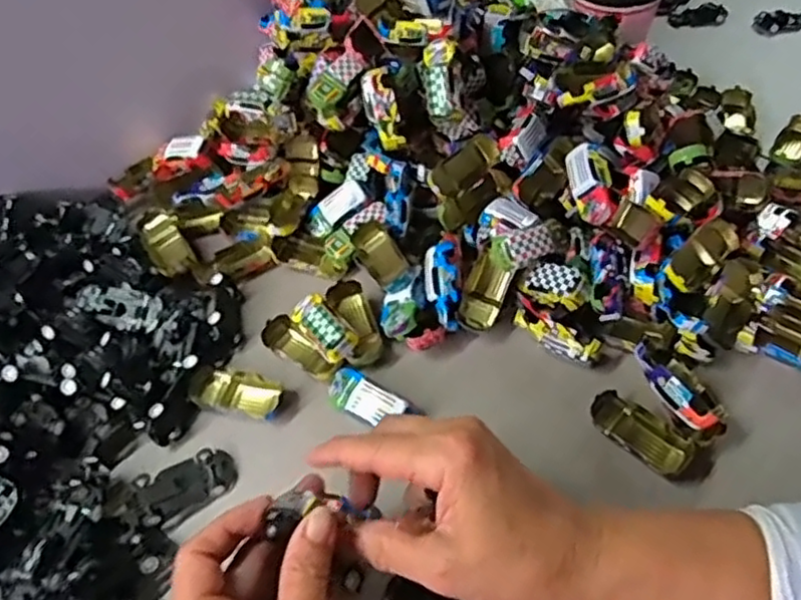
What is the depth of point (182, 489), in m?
0.398
